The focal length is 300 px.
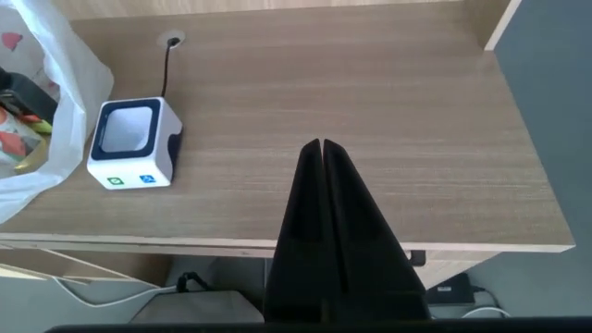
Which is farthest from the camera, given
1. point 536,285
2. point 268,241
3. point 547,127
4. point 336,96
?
point 547,127

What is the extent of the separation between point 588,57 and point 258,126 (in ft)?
6.13

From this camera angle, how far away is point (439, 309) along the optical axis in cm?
99.0

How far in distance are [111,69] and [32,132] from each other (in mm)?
170

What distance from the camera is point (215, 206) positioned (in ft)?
1.31

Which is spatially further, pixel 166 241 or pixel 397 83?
pixel 397 83

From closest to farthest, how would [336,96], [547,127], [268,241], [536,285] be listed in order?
[268,241], [336,96], [536,285], [547,127]

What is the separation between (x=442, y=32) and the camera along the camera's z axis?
0.55 meters

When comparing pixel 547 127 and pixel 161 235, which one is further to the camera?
pixel 547 127

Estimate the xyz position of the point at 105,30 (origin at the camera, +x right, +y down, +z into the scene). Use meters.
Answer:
(-0.395, -0.283, 0.627)

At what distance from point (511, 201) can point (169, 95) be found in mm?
533

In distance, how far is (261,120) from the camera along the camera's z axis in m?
0.47

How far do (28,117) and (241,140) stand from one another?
329 millimetres

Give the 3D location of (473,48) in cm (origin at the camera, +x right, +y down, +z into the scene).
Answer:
(31.6, -20.7, 53.0)

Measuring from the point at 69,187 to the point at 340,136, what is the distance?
39.5cm

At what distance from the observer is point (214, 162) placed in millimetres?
436

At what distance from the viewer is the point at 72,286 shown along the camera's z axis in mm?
1019

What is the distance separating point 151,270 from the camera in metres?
1.03

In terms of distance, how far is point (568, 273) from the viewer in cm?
99.8

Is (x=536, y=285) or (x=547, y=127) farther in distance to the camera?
(x=547, y=127)

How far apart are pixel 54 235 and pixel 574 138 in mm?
1710

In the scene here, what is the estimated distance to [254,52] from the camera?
562mm

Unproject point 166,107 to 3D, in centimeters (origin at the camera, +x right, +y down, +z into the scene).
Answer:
(-18.4, -8.3, 43.5)
